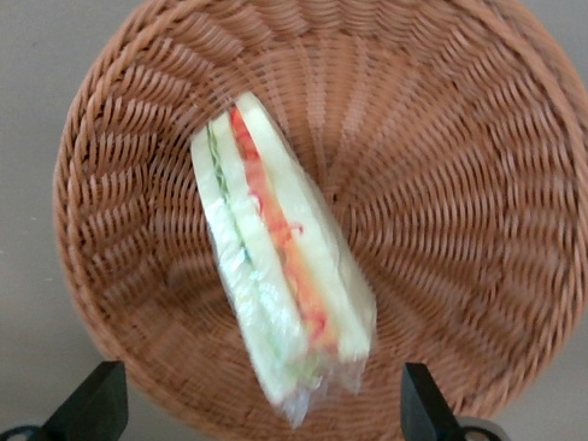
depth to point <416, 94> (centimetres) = 26.3
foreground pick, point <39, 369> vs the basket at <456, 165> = basket at <456, 165>
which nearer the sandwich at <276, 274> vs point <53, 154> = sandwich at <276, 274>
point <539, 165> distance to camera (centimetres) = 24.7
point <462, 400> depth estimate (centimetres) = 27.9
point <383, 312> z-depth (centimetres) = 30.4
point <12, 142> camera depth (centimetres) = 29.6
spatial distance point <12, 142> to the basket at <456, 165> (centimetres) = 27.4
